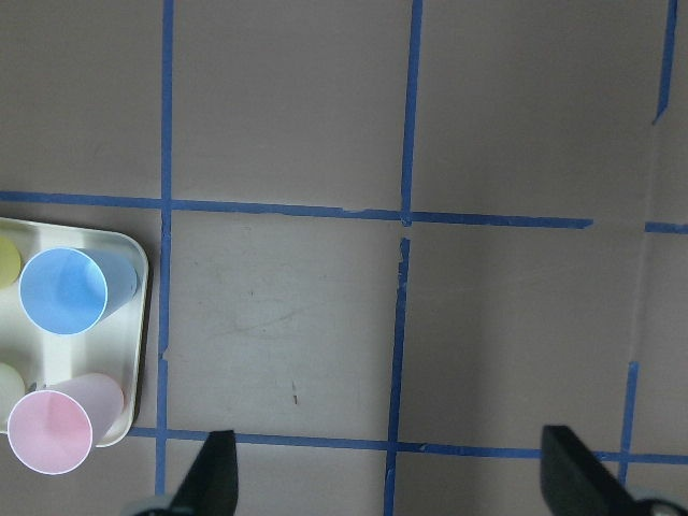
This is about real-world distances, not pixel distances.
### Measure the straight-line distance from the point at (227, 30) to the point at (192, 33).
~3.4 cm

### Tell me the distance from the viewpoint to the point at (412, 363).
~51.0 cm

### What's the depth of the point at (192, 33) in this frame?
~48.2 cm

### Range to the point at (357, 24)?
~48.0 cm

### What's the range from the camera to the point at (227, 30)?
~48.2 cm

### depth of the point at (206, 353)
~51.2 cm

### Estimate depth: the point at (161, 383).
~51.6 cm

